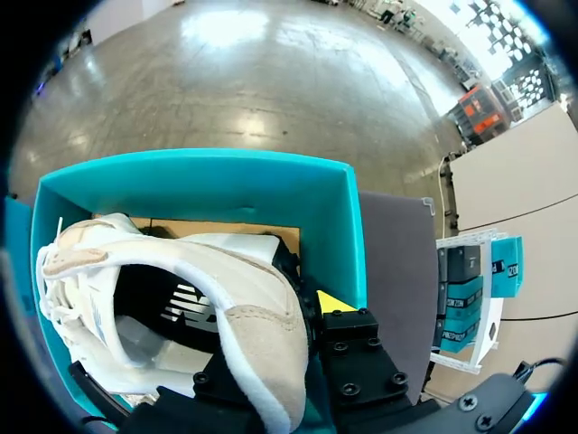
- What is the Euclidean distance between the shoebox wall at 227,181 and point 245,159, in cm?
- I'd say 3.2 cm.
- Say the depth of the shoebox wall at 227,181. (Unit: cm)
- Looks like 14.0 cm.
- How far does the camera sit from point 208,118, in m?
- The depth is 1.072 m.
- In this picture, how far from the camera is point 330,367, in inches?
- The depth is 2.2 in.
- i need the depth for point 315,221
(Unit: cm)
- Somewhere near 20.1 cm.
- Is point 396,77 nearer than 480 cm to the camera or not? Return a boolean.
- true
